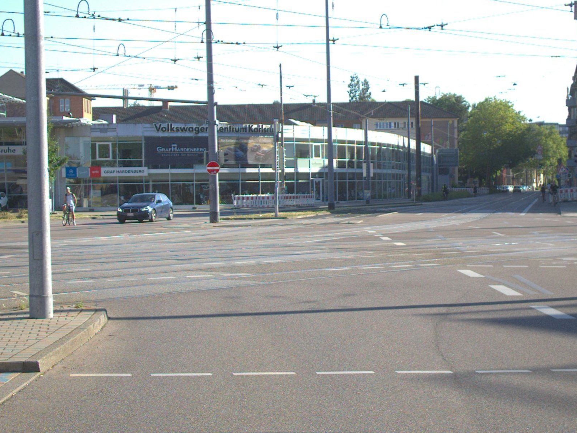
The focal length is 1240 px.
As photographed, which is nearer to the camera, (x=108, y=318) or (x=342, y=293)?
(x=108, y=318)

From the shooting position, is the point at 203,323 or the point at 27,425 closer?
the point at 27,425

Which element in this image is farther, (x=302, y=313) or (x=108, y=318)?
(x=302, y=313)

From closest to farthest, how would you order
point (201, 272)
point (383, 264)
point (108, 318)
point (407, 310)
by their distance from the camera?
point (108, 318)
point (407, 310)
point (201, 272)
point (383, 264)

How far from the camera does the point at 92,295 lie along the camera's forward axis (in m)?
18.0

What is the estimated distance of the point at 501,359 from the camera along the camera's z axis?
1185 centimetres

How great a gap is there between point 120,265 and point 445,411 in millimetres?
16876

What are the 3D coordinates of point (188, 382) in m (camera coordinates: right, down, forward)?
(-0.82, 1.34, 10.07)

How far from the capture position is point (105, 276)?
22016 mm

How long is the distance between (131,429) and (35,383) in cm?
195

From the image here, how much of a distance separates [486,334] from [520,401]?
14.5ft

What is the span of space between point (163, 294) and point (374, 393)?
8762mm

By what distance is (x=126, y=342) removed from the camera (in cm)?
1263

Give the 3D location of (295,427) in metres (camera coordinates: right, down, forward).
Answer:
(0.04, 1.38, 8.16)

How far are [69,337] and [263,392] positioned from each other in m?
3.04

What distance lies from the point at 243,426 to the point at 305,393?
148 cm

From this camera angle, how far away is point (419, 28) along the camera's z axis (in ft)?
100

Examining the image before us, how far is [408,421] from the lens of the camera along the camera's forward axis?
27.8 feet

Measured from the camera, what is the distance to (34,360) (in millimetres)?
10397

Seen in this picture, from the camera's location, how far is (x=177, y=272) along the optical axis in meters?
23.0

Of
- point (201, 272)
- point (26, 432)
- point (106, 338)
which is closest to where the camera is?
point (26, 432)

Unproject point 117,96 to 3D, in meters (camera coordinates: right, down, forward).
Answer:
(-7.75, -5.40, 55.93)

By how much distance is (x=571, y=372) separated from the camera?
36.2 feet
